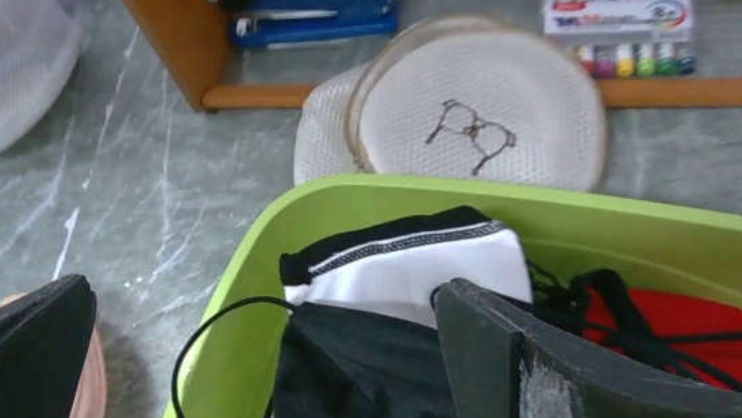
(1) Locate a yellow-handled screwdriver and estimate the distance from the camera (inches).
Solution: No yellow-handled screwdriver in view.
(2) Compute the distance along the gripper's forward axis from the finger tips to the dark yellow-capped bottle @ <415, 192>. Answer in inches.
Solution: No dark yellow-capped bottle in this image.
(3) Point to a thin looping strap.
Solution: <177, 380>
